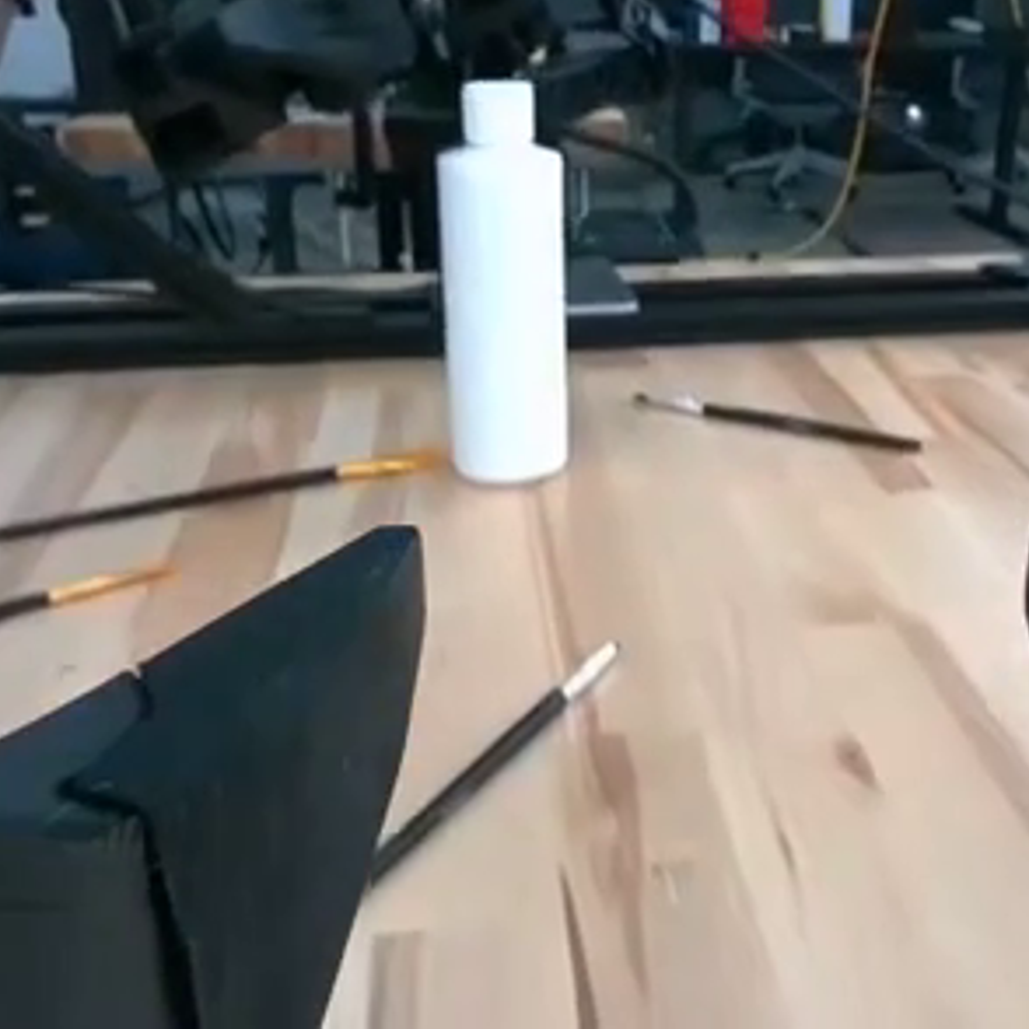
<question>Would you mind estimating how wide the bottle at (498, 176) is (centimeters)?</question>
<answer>Best guess: 5 centimeters.</answer>
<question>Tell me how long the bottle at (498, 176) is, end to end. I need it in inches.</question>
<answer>Probably 6 inches.</answer>
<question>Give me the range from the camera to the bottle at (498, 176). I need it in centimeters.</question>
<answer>It's about 44 centimeters away.</answer>
